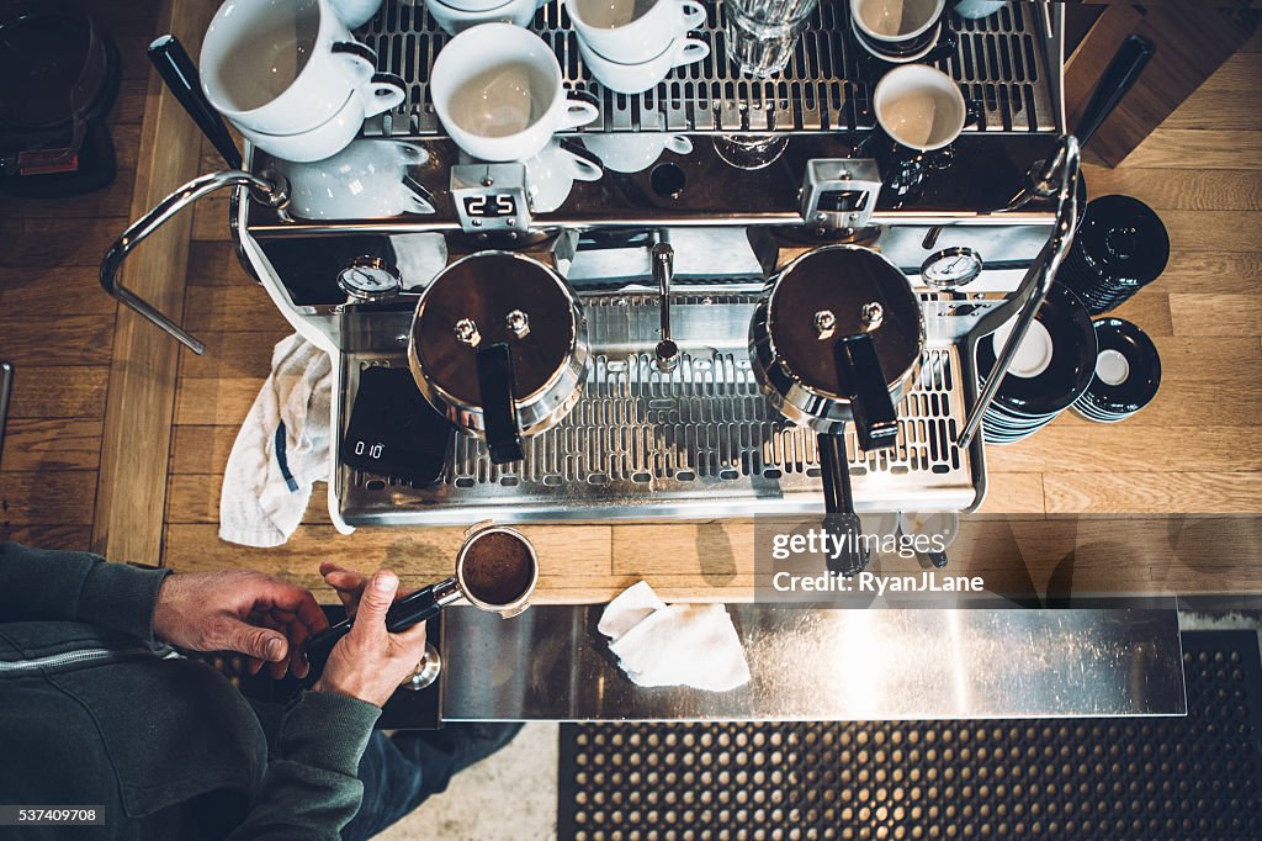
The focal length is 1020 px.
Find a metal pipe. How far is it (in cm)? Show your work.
Position in the image: (1037, 275)
Edge pixels: (965, 448), (1076, 139)
Size in pixels = √((1076 - 965)² + (448 - 139)²) = 328 px
True size ≈ 23.9 cm
Distance = focal length × true size / size in pixels = 1020 × 23.9 / 328 = 74.3 cm
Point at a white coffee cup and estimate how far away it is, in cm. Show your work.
Position in the image: (503, 94)
Edge pixels: (434, 61), (576, 127)
Size in pixels = √((576 - 434)² + (127 - 61)²) = 157 px
True size ≈ 11.9 cm
Distance = focal length × true size / size in pixels = 1020 × 11.9 / 157 = 77.3 cm
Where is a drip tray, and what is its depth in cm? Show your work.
Position in the image: (677, 435)
Edge pixels: (344, 466), (964, 416)
Size in pixels = √((964 - 344)² + (466 - 416)²) = 622 px
True size ≈ 58.0 cm
Distance = focal length × true size / size in pixels = 1020 × 58.0 / 622 = 95.1 cm
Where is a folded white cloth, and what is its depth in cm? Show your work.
Position in the image: (277, 449)
Edge pixels: (248, 544), (313, 345)
Size in pixels = √((313 - 248)² + (544 - 345)²) = 209 px
True size ≈ 22.3 cm
Distance = focal length × true size / size in pixels = 1020 × 22.3 / 209 = 108.8 cm
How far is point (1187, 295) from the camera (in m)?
1.164
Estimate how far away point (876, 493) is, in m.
0.953
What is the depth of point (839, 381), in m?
0.733
